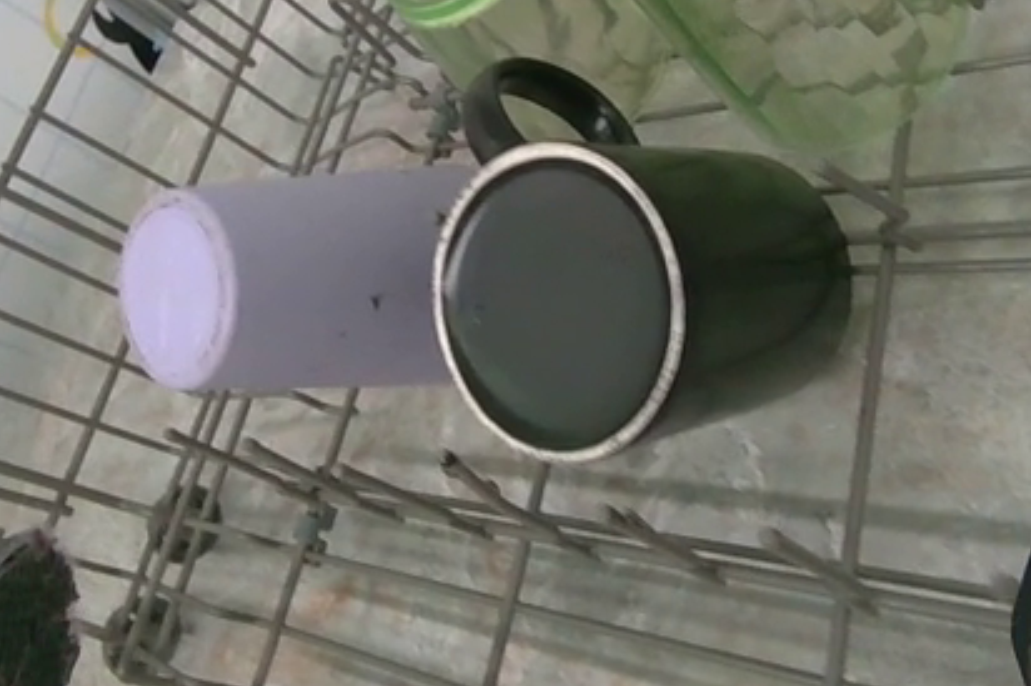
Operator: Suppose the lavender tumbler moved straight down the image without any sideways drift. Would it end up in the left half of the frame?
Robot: Yes
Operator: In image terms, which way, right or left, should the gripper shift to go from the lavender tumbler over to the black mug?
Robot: Right
